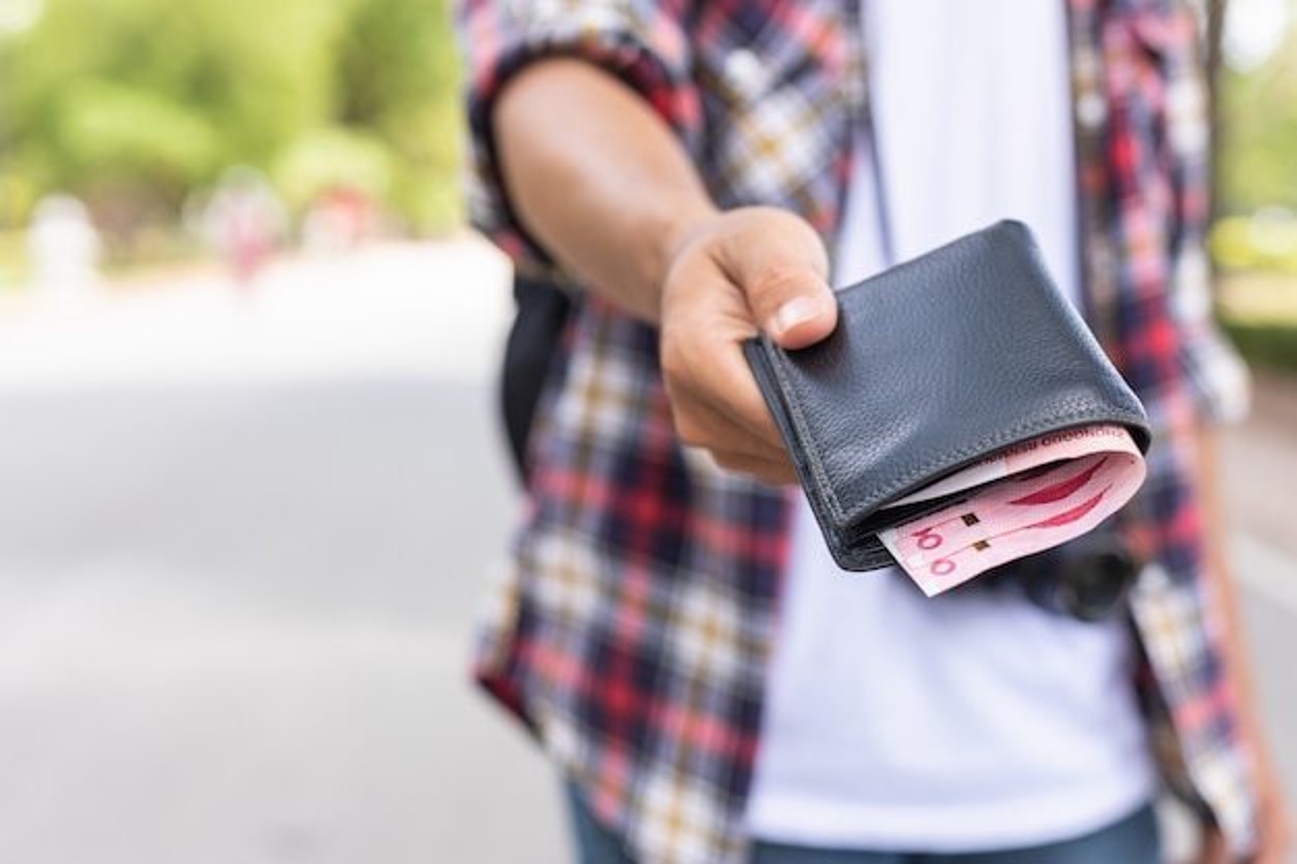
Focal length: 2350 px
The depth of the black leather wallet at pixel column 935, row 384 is 70.2 centimetres.
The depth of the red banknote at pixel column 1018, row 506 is 69.6 centimetres.
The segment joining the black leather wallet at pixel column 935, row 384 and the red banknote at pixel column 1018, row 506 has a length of 4.4 centimetres.
